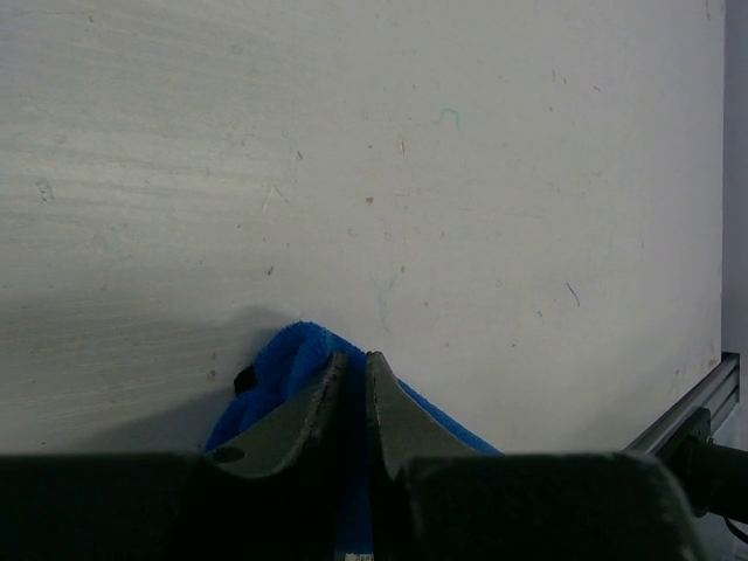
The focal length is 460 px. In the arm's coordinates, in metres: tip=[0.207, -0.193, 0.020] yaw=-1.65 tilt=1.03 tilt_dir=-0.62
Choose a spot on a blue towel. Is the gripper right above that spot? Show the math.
Blue towel: pixel (302, 345)
Spot straight below the gripper: (326, 353)
Offset right in the picture ≈ -0.020 m
Offset up in the picture ≈ 0.006 m
Picture right, in the arm's axes = (cos(yaw), sin(yaw)) = (cos(-1.65), sin(-1.65)) = (-0.079, -0.997)
Picture up, in the arm's axes = (-sin(yaw), cos(yaw)) = (0.997, -0.079)
Move = offset right · picture right + offset up · picture up = -0.020 · (-0.079, -0.997) + 0.006 · (0.997, -0.079) = (0.008, 0.019) m
New position = tip + move = (0.207, -0.193) + (0.008, 0.019) = (0.215, -0.174) m
Length of the move = √(0.008² + 0.019²) = 0.021 m
Lined up (within 0.02 m)? 0.021 ≥ 0.02, so no
